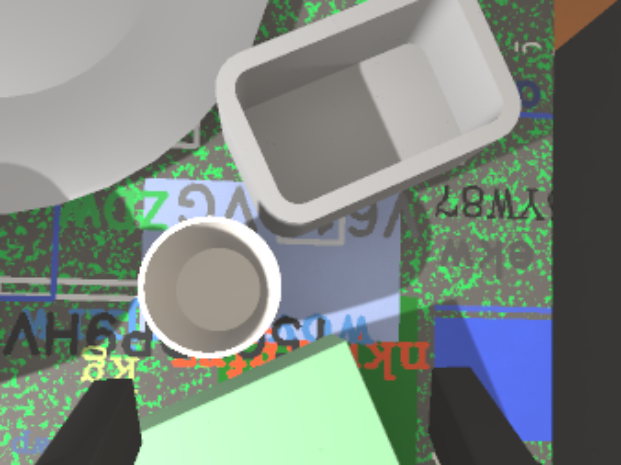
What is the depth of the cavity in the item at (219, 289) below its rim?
Approx. 5.3 cm
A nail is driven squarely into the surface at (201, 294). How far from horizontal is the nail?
Approx. 90°
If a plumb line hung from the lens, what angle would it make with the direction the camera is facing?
Approx. 9°
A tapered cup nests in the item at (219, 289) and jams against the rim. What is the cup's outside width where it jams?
Approx. 4.7 cm
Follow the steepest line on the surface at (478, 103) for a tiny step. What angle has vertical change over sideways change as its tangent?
Approx. 90°
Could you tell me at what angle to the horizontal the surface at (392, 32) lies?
Approx. 90°
